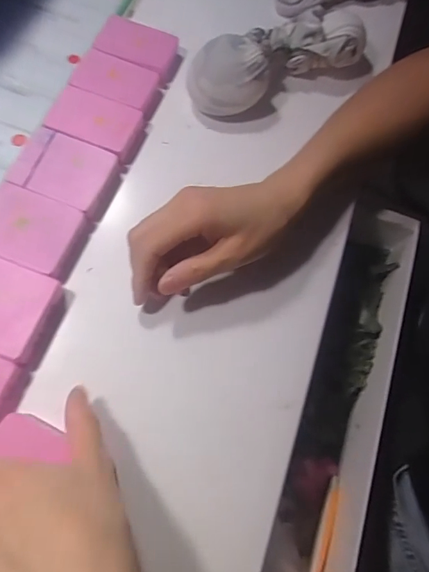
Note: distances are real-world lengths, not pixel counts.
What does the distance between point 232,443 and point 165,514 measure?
0.058 meters

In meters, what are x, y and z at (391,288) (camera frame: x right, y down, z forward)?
(0.167, 0.001, 0.402)

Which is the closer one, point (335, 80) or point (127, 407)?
point (127, 407)

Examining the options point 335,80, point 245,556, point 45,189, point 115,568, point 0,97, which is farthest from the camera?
point 335,80

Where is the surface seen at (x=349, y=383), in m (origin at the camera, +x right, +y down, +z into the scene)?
(0.119, 0.084, 0.383)

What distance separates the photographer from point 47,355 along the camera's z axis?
0.920ft

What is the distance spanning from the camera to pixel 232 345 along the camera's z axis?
11.81 inches

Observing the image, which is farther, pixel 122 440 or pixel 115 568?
pixel 122 440

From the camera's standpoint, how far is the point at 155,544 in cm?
25.6

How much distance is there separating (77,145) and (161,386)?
7.69 inches

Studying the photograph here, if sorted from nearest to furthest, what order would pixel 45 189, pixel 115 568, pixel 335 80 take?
pixel 115 568, pixel 45 189, pixel 335 80

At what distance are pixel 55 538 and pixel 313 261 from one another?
238 mm

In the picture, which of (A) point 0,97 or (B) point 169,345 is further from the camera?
(A) point 0,97

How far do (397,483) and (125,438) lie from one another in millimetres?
244

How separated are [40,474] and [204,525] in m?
0.112

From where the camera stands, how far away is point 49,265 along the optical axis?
0.283m

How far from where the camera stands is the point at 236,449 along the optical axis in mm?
284

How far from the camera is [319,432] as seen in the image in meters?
0.381

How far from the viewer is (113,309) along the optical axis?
0.972 feet

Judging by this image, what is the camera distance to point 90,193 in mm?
301

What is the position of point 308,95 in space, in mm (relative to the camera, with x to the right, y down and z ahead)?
(87, -176, 369)

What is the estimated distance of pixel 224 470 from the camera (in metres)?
0.279

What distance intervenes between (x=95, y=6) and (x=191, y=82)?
14.2 centimetres
